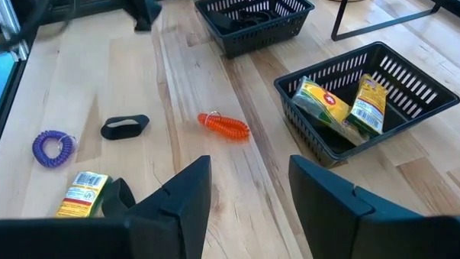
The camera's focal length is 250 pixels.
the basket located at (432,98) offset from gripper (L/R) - Right 21 cm
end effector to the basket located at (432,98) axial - 16 cm
